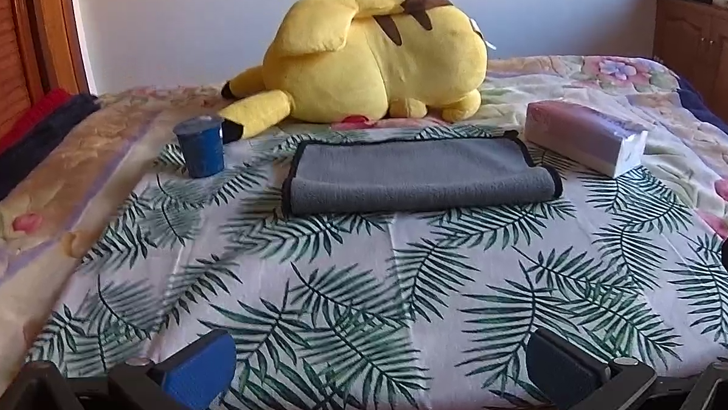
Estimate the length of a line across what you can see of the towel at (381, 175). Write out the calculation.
Real size ≈ 28.4 cm
Edges: (286, 180), (553, 167)
Size in the image = √((553 − 286)² + (180 − 167)²) = 267 px
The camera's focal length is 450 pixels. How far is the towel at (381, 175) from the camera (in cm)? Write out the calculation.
Depth = focal length × real size ÷ size in the image = 450 × 28.4 ÷ 267 = 47.9 cm
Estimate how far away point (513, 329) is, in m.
0.311
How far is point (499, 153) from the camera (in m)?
0.550
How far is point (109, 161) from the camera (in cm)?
59.9
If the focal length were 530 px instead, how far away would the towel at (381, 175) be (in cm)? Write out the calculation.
Depth = focal length × real size ÷ size in the image = 530 × 28.4 ÷ 267 = 56.4 cm
